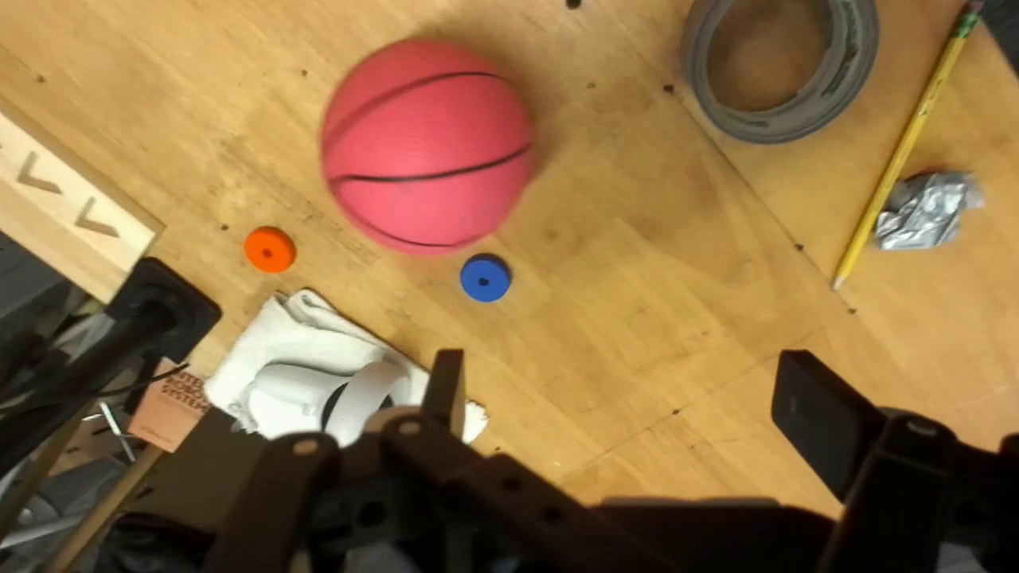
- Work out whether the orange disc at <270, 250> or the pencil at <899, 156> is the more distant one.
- The orange disc.
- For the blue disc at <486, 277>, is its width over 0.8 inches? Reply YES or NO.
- YES.
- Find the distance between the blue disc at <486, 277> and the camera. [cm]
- 43.2 centimetres.
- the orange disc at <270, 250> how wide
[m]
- 0.038 metres.
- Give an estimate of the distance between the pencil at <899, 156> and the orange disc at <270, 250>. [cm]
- 43.5 centimetres.
